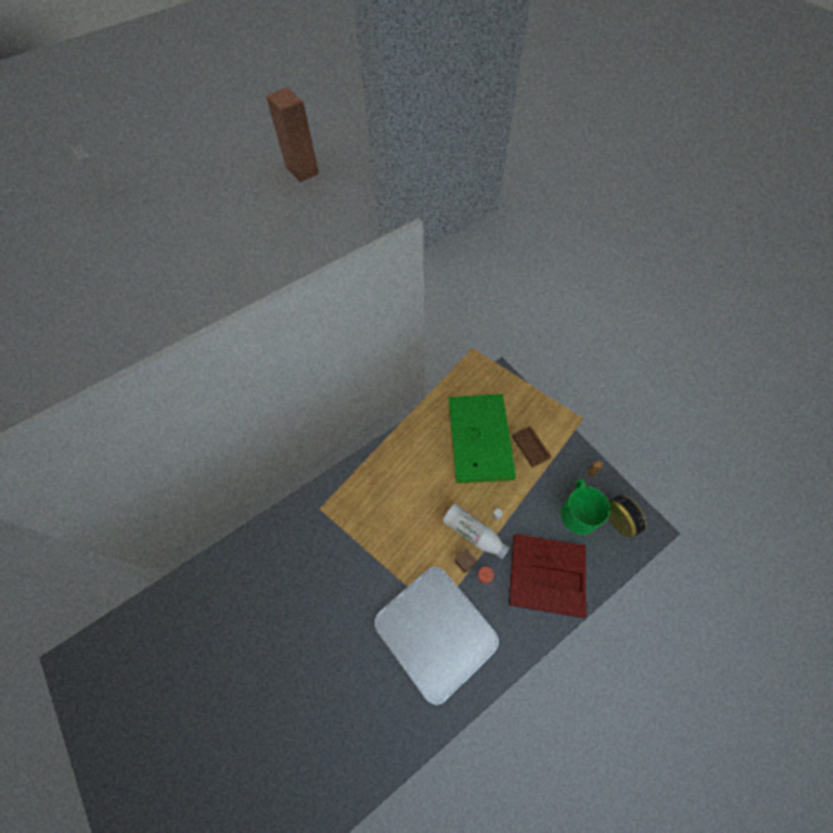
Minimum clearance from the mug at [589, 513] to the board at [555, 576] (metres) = 0.025
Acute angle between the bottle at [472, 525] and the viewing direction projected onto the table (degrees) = 51
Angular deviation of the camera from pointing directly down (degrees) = 28
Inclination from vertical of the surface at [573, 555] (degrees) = 90
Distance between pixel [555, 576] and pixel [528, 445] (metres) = 0.294
